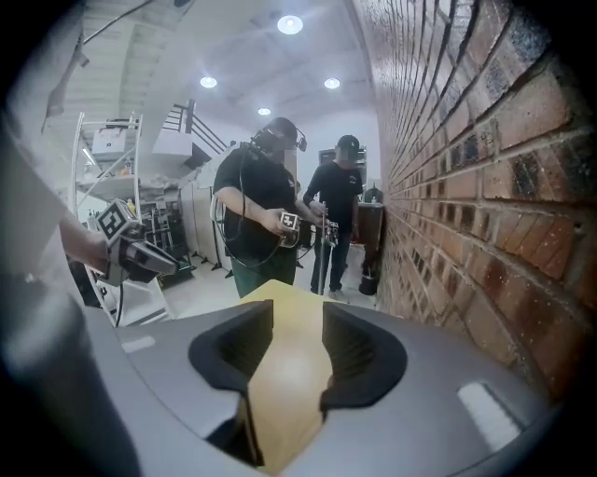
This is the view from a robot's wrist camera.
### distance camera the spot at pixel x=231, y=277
Around 202.1 cm.

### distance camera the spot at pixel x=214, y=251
Around 229.6 cm.

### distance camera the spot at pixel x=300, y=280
Around 195.5 cm.

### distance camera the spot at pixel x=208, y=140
Around 338.5 cm.

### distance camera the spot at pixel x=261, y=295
Around 56.0 cm.

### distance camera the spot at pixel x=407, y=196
Around 63.7 cm.

